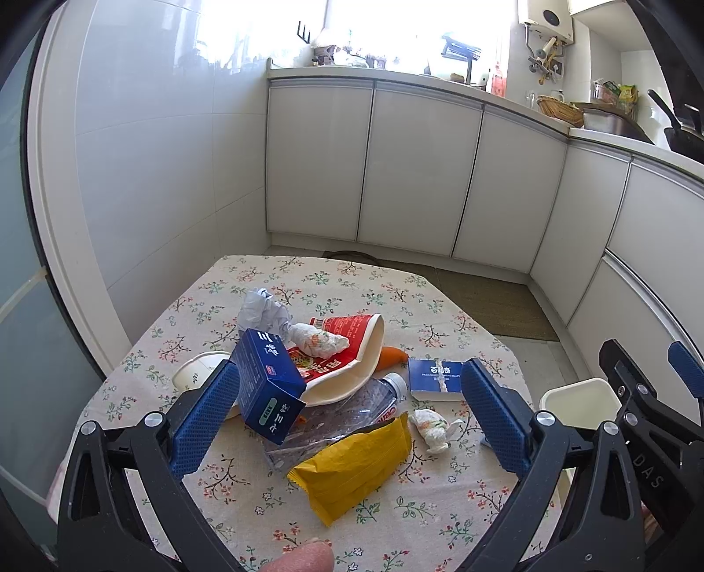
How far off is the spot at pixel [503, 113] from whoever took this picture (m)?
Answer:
0.726
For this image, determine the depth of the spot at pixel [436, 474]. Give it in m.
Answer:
0.232
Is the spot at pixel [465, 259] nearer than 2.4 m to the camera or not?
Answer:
Yes.
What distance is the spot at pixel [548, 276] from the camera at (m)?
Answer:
0.903
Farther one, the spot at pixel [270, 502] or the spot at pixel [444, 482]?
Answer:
spot at pixel [444, 482]
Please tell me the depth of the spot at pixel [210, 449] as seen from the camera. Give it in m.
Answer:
0.227
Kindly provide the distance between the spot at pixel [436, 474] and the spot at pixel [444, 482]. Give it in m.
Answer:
0.014
